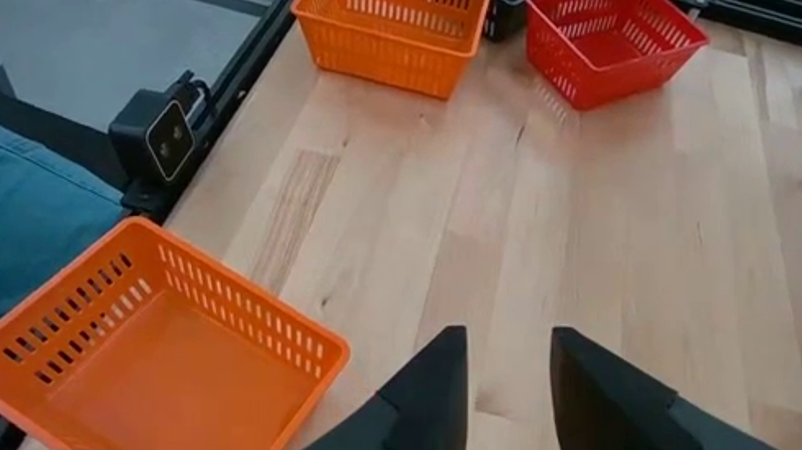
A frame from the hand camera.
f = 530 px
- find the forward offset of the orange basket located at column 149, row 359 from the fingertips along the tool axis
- 17.5 cm
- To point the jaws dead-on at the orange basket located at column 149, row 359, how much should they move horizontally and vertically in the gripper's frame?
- left: 18.5 cm / down: 9.8 cm
